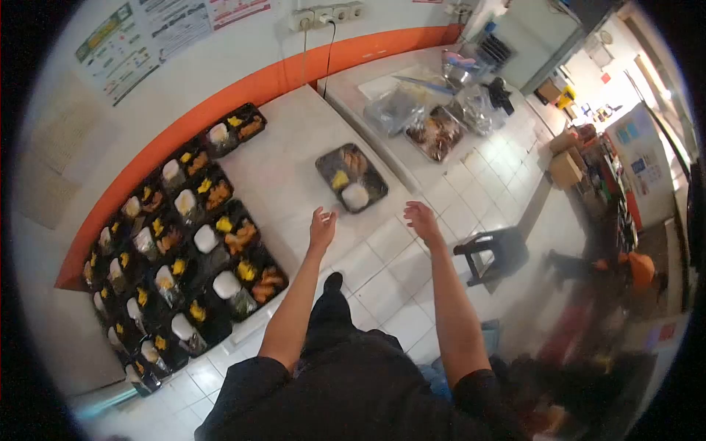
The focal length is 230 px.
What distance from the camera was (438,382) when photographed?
0.360 m

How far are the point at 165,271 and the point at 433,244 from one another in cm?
83.7

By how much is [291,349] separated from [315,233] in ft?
0.979

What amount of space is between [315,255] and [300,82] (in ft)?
2.776

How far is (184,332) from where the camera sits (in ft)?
1.631

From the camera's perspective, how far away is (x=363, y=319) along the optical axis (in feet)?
4.790

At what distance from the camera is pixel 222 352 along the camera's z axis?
544 millimetres

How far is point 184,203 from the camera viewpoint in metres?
0.614

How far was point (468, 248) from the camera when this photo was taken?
1.674m

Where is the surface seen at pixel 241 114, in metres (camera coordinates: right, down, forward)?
(-0.468, -0.400, 0.749)

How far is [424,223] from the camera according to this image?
20.91 inches

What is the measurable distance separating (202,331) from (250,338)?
0.181 metres

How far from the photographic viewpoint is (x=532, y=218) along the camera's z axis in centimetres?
196.1

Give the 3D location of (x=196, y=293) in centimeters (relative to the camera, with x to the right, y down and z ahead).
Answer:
(-52.6, 25.5, 56.0)

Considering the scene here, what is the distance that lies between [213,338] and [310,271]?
0.457 meters

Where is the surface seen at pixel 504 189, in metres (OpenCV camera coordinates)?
(1.532, -0.270, 2.027)

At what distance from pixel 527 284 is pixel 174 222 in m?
2.555

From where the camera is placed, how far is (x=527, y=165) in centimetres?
227.2
